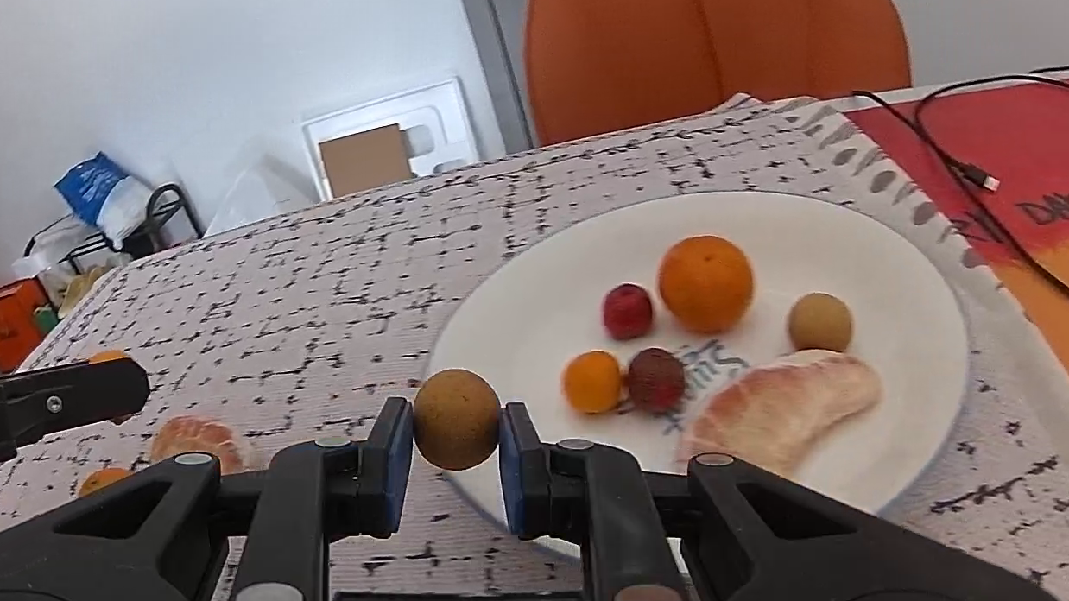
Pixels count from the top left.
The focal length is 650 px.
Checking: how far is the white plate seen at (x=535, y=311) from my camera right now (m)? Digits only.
0.28

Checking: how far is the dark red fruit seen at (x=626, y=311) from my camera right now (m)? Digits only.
0.26

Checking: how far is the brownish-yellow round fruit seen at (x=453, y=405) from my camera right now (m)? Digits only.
0.12

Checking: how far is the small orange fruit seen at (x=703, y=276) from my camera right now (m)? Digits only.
0.24

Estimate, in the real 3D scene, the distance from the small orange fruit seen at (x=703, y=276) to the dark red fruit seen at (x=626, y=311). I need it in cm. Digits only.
4

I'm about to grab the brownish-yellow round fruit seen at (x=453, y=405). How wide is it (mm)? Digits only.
16

